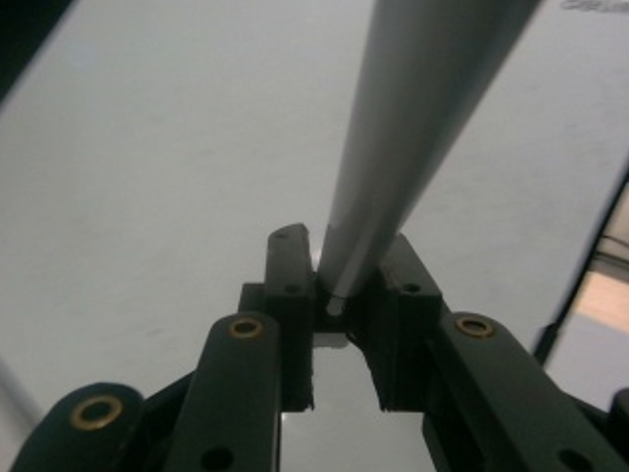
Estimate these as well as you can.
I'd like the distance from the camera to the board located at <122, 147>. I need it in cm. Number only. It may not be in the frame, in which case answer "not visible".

25.3

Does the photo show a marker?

Yep.

